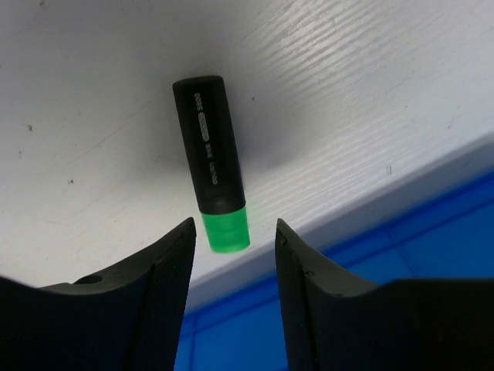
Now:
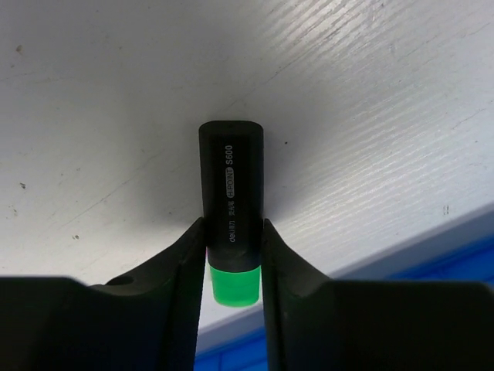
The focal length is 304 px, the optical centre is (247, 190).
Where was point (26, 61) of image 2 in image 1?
[46, 14]
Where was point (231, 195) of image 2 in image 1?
[207, 139]
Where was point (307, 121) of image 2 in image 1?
[270, 80]
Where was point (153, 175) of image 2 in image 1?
[143, 122]
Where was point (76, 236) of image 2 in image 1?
[71, 181]
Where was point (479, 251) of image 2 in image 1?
[419, 210]
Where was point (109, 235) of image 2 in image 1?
[101, 181]
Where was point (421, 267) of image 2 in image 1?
[373, 226]
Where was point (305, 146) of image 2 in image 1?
[269, 102]
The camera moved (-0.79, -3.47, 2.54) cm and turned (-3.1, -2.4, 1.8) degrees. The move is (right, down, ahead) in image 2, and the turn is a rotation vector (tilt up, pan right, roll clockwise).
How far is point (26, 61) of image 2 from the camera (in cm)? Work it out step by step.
Match in image 1: (46, 14)
Lens distortion: small
Without the rotation = (46, 14) rotated by (3.1, 2.4, -1.8) degrees = (52, 3)
Shift in y = 3 - 61 = -58 px
Pixels from centre = 3 - 190 = -187 px
Depth = (focal length * move down - pixels from centre * move ahead) / shift = (304 * (-3.47) - (-187) * 2.54) / (-58) = (-1054.88 - (-474.98)) / (-58) = -579.9 / (-58) = 10.0 cm
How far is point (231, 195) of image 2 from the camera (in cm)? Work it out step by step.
Match in image 1: (207, 139)
Lens distortion: small
Without the rotation = (207, 139) rotated by (3.1, 2.4, -1.8) degrees = (218, 123)
Shift in y = 123 - 195 = -72 px
Pixels from centre = 123 - 190 = -67 px
Depth = (focal length * move down - pixels from centre * move ahead) / shift = (304 * (-3.47) - (-67) * 2.54) / (-72) = (-1054.88 - (-170.18)) / (-72) = -884.7 / (-72) = 12.3 cm
